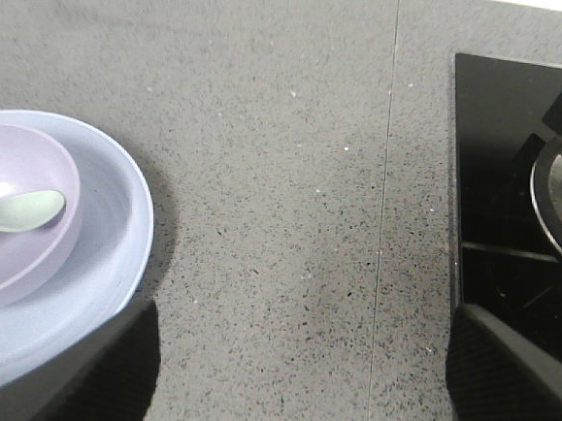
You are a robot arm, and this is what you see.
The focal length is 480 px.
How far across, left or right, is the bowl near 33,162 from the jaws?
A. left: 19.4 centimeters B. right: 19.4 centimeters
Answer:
A
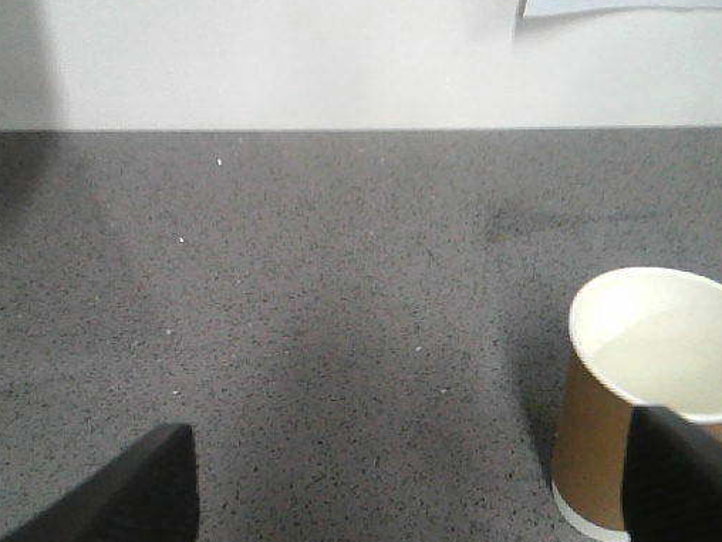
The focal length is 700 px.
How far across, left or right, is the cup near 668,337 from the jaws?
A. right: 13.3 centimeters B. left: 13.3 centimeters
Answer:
A
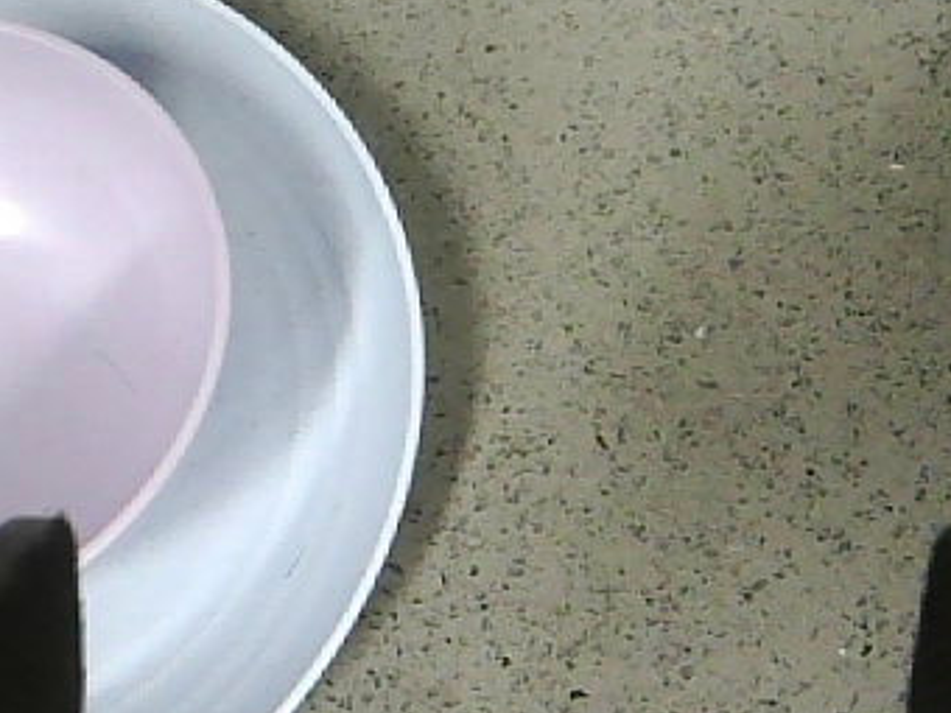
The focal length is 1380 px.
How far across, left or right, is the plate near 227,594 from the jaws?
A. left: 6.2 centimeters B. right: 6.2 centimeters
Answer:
A
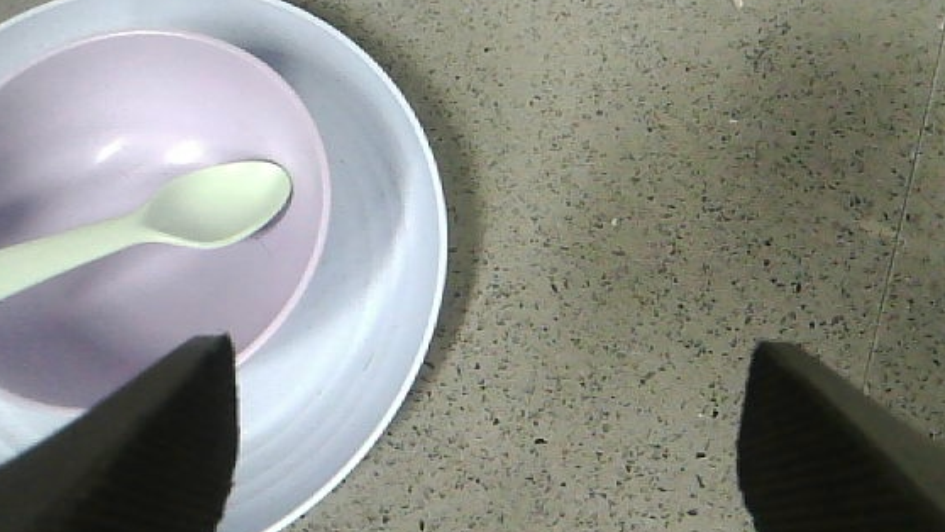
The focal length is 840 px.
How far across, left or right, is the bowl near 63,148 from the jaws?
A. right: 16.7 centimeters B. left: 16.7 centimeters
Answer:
B
